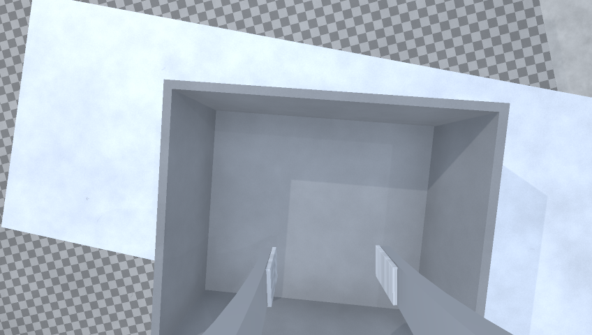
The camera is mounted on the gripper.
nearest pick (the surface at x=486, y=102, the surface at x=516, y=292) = surface at x=486, y=102
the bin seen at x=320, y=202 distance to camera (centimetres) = 24.3
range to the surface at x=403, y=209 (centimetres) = 24.0
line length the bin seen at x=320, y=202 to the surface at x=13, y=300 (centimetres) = 33.5
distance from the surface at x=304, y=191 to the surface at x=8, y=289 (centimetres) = 32.5
